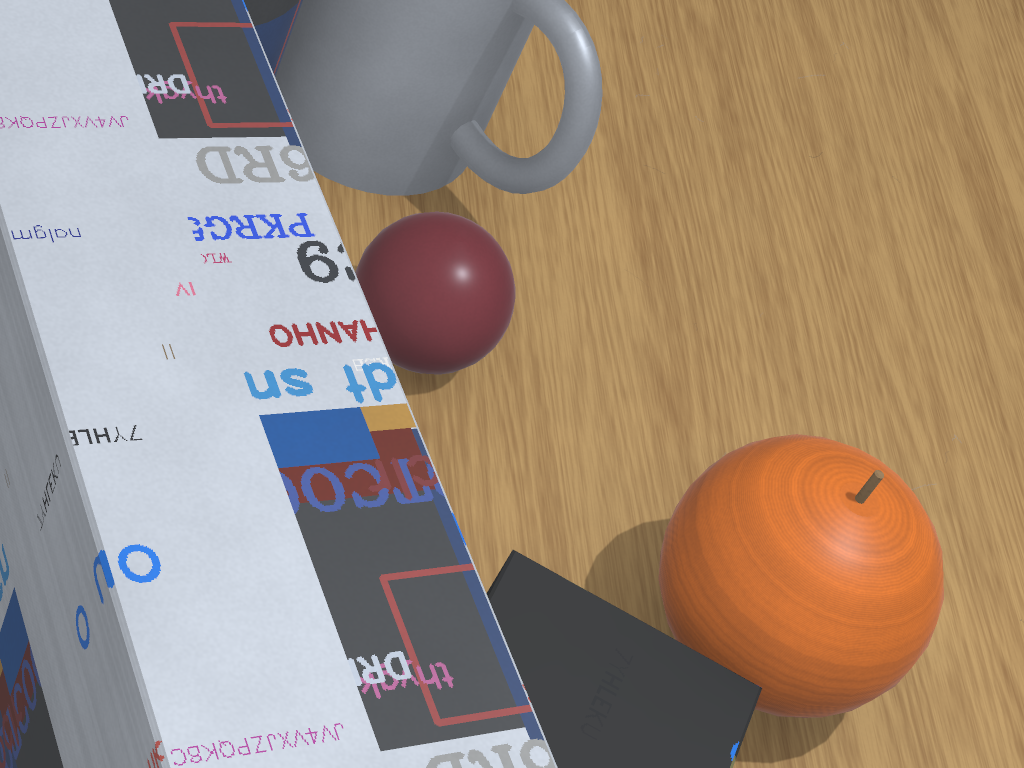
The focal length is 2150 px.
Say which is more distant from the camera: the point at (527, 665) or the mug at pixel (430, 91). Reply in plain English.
Farther: the mug at pixel (430, 91)
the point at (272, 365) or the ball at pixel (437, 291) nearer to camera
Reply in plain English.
the point at (272, 365)
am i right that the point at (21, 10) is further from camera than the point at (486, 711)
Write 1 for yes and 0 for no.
1
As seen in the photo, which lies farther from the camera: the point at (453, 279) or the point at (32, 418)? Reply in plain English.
It would be the point at (453, 279).
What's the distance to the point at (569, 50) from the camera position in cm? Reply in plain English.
Close to 56.2 cm.
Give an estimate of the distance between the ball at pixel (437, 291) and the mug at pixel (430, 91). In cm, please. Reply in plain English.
Looks like 7.0 cm.
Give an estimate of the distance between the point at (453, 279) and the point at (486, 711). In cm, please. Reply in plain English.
Close to 24.2 cm.
